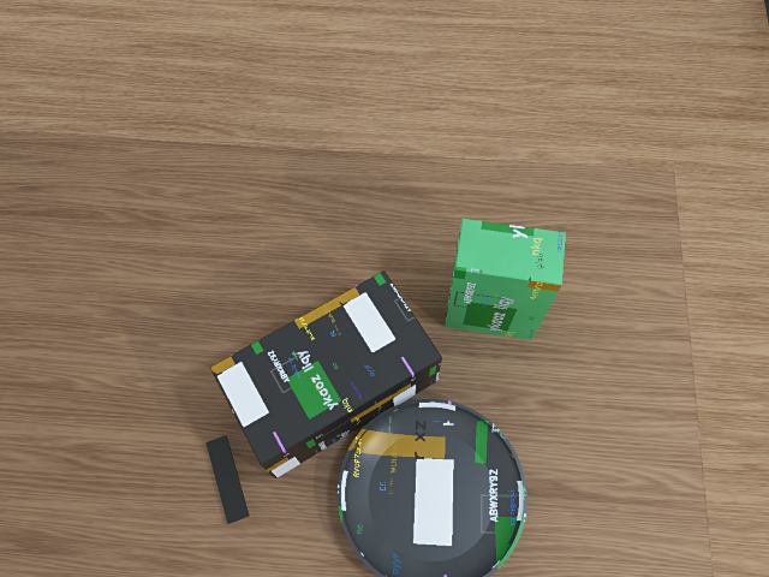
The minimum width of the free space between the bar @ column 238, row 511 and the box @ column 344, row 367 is 1.9 cm.
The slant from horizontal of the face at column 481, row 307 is 90°.
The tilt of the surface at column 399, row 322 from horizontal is 0°.
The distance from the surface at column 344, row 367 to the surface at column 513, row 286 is 14.2 cm.
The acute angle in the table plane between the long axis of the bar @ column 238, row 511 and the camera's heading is 18°.
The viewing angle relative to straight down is 23°.
